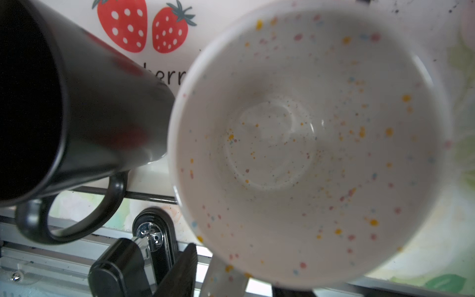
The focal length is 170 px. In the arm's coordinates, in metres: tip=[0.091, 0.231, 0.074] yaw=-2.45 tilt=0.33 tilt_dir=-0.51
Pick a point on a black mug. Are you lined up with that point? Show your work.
Black mug: pixel (86, 107)
Where the gripper would land: (230, 252)
Gap right in the image ≈ -0.053 m
Gap up in the image ≈ 0.072 m
Image right, in the arm's axes = (cos(yaw), sin(yaw)) = (cos(-2.45), sin(-2.45)) = (-0.770, -0.638)
Image up, in the arm's axes = (-sin(yaw), cos(yaw)) = (0.638, -0.770)
Move = gap right × image right + gap up × image up = -0.053 × (-0.770, -0.638) + 0.072 × (0.638, -0.770) = (0.087, -0.022) m
Goal = tip + move = (0.091, 0.231) + (0.087, -0.022) = (0.178, 0.209) m
Distance to move = √(0.087² + (-0.022)²) = 0.090 m
Lined up (within 0.02 m)? 0.090 ≥ 0.02, so no
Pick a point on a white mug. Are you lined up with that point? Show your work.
White mug: pixel (310, 130)
Where the gripper would land: (230, 252)
Gap right in the image ≈ 0.054 m
Gap up in the image ≈ 0.064 m
Image right, in the arm's axes = (cos(yaw), sin(yaw)) = (cos(-2.45), sin(-2.45)) = (-0.770, -0.638)
Image up, in the arm's axes = (-sin(yaw), cos(yaw)) = (0.638, -0.770)
Move = gap right × image right + gap up × image up = 0.054 × (-0.770, -0.638) + 0.064 × (0.638, -0.770) = (-0.001, -0.084) m
Goal = tip + move = (0.091, 0.231) + (-0.001, -0.084) = (0.090, 0.147) m
Distance to move = √((-0.001)² + (-0.084)²) = 0.084 m
Lined up (within 0.02 m)? 0.084 ≥ 0.02, so no
